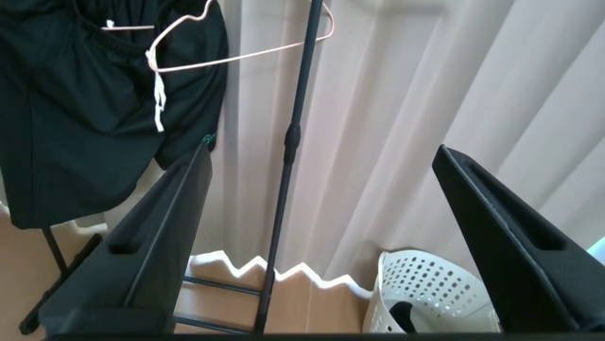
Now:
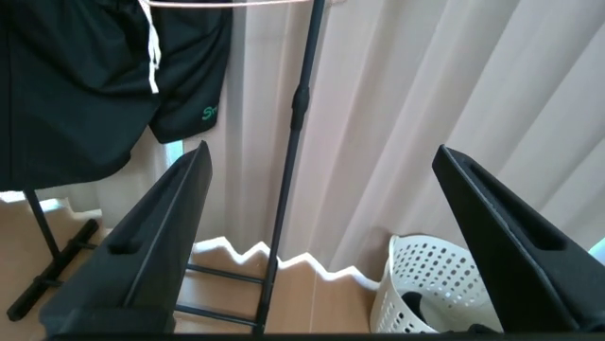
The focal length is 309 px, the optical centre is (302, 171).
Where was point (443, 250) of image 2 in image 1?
[432, 263]
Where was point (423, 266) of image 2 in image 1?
[413, 278]
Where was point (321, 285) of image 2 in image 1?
[317, 293]
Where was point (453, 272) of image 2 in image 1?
[441, 284]
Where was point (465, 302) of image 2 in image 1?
[452, 313]
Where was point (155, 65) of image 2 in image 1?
[160, 108]
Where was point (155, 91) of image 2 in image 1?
[160, 130]
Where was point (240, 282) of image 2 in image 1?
[238, 294]
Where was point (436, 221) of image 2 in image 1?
[424, 236]
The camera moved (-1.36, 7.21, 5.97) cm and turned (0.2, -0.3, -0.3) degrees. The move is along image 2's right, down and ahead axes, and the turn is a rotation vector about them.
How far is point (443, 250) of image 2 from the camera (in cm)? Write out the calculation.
Same point in image 1: (432, 263)
Lens distortion: small
Corrected for the turn = (432, 263) rotated by (-0.2, 0.3, 0.3) degrees = (434, 265)
Shift in y = 265 - 250 = 15 px
Pixels from centre = 265 - 171 = 94 px
Depth = (focal length * move down - pixels from centre * move ahead) / shift = (309 * 7.21 - 94 * 5.97) / 15 = (2227.89 - 561.18) / 15 = 1666.71 / 15 = 111.1 cm
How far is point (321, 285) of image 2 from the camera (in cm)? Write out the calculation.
Same point in image 1: (317, 293)
Lens distortion: small
Corrected for the turn = (317, 293) rotated by (-0.2, 0.3, 0.3) degrees = (318, 294)
Shift in y = 294 - 285 = 9 px, too small to triangulate
Depth by eye: about 125.5 cm
